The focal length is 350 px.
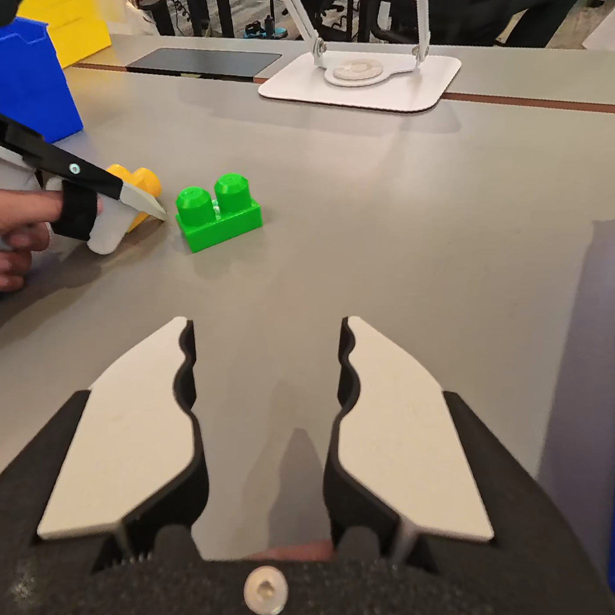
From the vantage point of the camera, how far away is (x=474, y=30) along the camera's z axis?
1482mm

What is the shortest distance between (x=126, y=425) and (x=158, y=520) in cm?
2.3

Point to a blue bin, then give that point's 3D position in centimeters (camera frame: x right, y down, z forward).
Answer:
[22, 78], at (-31.5, -24.7, 38.6)

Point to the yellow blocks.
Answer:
[140, 181]

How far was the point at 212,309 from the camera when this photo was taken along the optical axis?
24.4 cm

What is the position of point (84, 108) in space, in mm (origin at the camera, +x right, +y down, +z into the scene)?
(-324, -280, 511)

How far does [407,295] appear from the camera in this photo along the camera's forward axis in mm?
248

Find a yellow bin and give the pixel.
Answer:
(67,15)

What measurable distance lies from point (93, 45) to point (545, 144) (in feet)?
2.518

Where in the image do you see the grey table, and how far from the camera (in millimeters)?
(397, 220), 303 millimeters

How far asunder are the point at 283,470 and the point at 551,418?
13.7 centimetres

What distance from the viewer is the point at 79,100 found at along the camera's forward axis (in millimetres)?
532

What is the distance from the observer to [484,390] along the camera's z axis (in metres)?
0.199

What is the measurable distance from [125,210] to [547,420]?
308 mm

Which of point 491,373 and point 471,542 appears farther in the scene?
point 491,373

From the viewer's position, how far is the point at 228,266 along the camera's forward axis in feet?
0.897

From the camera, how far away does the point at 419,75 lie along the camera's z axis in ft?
1.619

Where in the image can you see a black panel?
[204,63]

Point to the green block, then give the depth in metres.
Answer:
[218, 216], 0.287 metres

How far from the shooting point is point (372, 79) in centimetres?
48.1

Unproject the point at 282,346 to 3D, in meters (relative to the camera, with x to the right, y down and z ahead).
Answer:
(-0.018, 0.026, 0.221)
